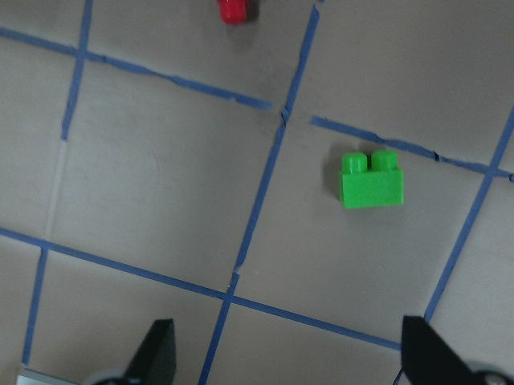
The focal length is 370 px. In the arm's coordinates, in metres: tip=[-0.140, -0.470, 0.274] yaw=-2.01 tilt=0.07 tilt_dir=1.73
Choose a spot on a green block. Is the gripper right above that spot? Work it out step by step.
Green block: pixel (371, 180)
Spot straight below the gripper: (282, 205)
Error right in the image ~ 0.093 m
Error up in the image ~ 0.032 m
Image right, in the arm's axes = (cos(yaw), sin(yaw)) = (cos(-2.01), sin(-2.01)) = (-0.425, -0.905)
Image up, in the arm's axes = (-sin(yaw), cos(yaw)) = (0.905, -0.425)
Move = error right * image right + error up * image up = 0.093 * (-0.425, -0.905) + 0.032 * (0.905, -0.425) = (-0.011, -0.098) m
New position = tip + move = (-0.140, -0.470) + (-0.011, -0.098) = (-0.151, -0.568) m
Distance to move = sqrt((-0.011)**2 + (-0.098)**2) = 0.099 m
Lined up (within 0.02 m)? 0.099 >= 0.02, so no
